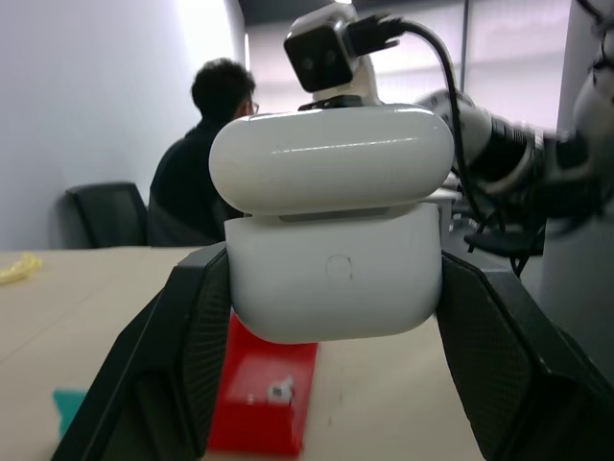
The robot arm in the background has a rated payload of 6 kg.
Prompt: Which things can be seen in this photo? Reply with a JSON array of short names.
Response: ["white case", "black gripper fingers", "red box-like object", "teal object", "yellow object", "table", "person", "black chair", "robot arm", "cable"]

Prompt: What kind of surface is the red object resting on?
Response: A light beige tabletop

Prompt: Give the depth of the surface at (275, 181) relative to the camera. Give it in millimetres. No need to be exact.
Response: 80 millimetres

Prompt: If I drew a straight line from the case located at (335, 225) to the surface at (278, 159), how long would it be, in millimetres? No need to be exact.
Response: 20 millimetres

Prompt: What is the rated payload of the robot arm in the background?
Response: 6 kg

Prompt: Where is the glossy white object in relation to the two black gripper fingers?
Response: It is held between the two black gripper fingers.

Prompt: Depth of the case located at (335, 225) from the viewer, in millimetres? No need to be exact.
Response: 86 millimetres

